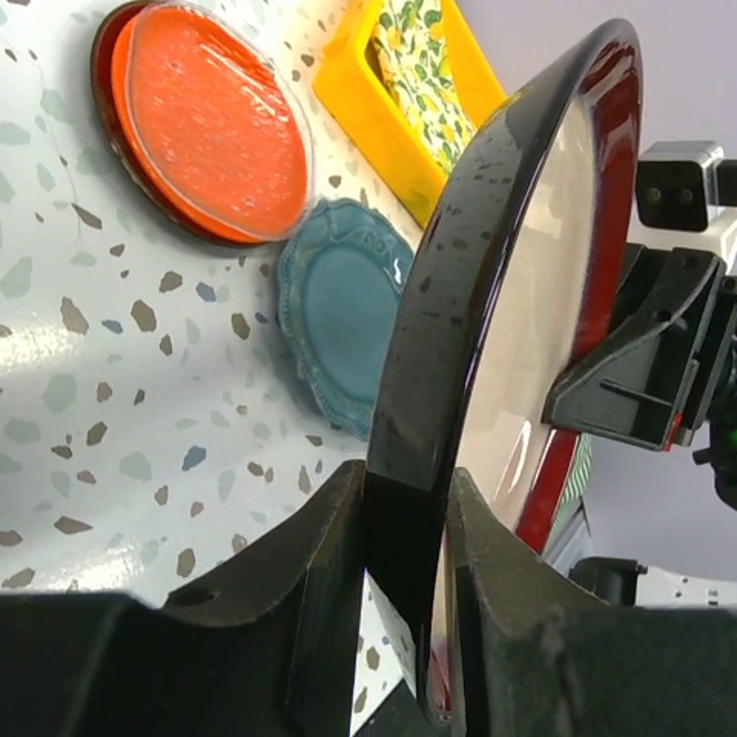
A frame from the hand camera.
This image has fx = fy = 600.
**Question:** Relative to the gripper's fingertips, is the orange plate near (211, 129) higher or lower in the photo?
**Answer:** Higher

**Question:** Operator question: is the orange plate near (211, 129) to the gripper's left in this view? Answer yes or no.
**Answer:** Yes

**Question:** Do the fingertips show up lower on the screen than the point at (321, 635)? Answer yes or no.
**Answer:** No

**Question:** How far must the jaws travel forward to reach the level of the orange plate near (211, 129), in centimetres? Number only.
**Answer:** 29.6

